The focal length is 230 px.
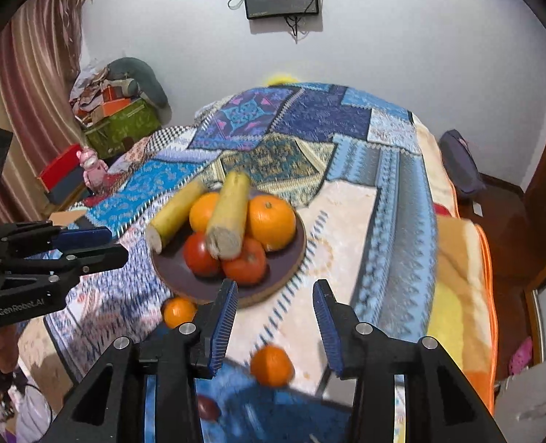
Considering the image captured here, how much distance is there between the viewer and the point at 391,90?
1.05 meters

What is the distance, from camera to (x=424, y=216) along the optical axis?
23.7 centimetres

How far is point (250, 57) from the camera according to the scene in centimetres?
110.4

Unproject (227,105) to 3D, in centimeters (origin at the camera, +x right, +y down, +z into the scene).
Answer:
(-12.7, -32.7, 56.9)

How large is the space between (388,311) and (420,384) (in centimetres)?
15.9

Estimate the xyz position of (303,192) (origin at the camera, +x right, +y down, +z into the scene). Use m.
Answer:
(0.047, -0.044, 0.345)

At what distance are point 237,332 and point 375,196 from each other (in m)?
0.26

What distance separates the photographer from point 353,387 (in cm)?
15.0

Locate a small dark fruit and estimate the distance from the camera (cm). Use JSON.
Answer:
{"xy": [209, 408], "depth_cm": 13.2}

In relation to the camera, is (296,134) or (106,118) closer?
(296,134)

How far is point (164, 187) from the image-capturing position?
411 mm

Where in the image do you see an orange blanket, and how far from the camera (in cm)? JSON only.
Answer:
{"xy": [463, 281], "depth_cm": 17.5}

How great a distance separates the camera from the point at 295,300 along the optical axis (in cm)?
22.0

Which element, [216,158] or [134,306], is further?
[216,158]

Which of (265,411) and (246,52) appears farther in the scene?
(246,52)

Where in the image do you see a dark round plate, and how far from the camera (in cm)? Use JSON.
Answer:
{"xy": [284, 267], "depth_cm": 24.5}

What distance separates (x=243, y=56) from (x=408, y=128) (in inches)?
45.22

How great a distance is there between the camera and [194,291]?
221mm

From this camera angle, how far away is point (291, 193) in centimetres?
34.4

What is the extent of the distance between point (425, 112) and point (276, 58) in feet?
3.18
